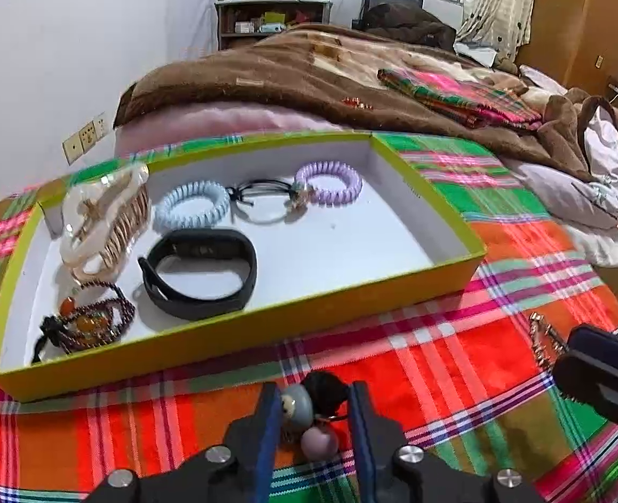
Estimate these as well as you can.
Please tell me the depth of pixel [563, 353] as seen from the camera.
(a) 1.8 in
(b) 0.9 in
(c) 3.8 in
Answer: (c)
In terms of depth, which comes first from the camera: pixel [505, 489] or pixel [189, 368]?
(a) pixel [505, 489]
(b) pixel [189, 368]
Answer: (a)
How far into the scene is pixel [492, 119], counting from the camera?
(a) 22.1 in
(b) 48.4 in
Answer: (a)
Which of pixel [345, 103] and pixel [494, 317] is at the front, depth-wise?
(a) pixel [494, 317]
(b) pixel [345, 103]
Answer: (a)
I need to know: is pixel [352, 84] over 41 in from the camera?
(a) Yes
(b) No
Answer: (b)
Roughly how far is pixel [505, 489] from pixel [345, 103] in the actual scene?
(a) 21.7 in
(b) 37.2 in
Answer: (a)
